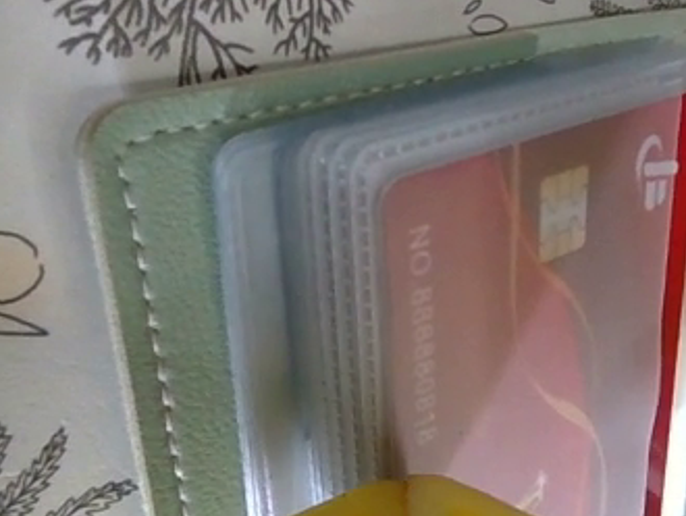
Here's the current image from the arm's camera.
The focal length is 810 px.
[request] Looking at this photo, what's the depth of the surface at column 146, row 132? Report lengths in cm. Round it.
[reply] 8 centimeters
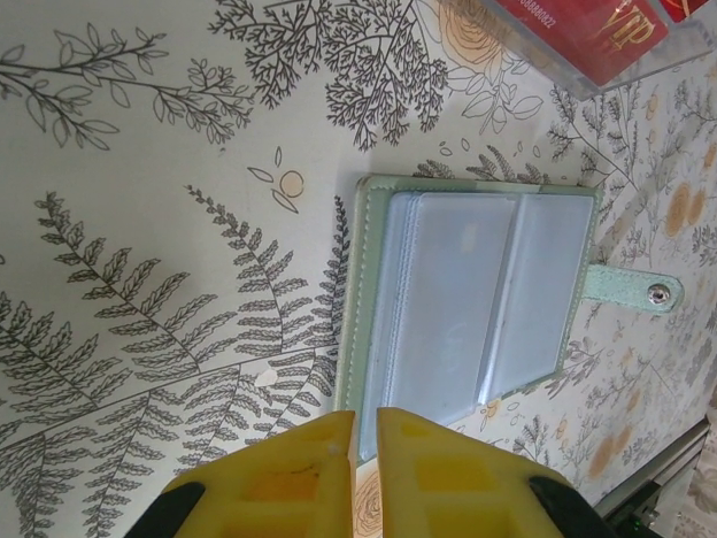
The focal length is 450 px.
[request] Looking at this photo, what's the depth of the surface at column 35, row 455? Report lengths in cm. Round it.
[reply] 10 centimeters
